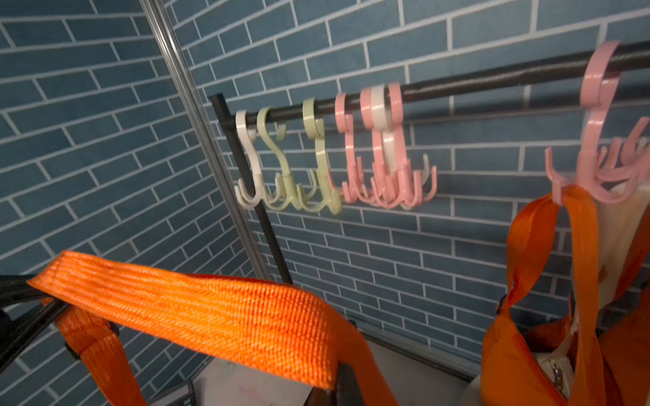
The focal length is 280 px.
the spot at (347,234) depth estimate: 67 cm
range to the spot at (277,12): 51 cm
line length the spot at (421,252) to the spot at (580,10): 40 cm
